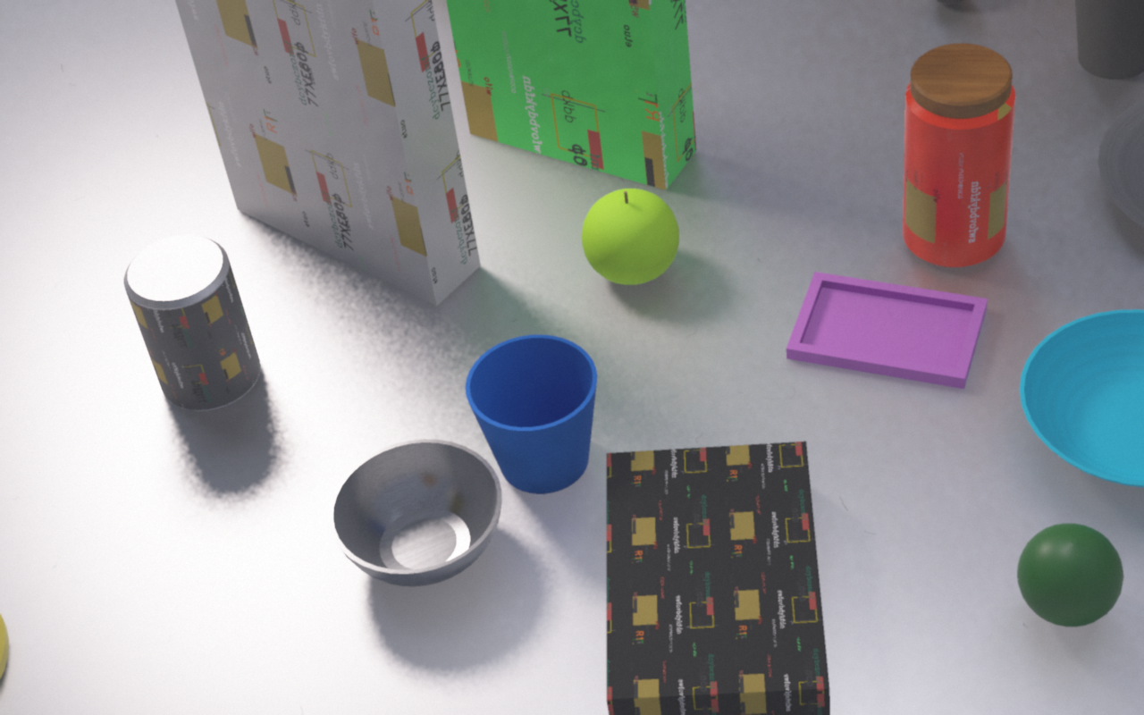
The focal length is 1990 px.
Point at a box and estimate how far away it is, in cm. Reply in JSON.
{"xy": [713, 583], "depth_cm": 121.5}
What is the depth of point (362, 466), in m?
1.31
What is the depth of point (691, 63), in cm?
164.9
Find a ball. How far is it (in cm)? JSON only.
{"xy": [1070, 575], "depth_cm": 117.5}
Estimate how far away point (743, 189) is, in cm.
153.2
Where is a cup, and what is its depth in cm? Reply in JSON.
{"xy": [532, 399], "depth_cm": 135.9}
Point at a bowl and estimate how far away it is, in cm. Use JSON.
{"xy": [416, 511], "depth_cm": 133.0}
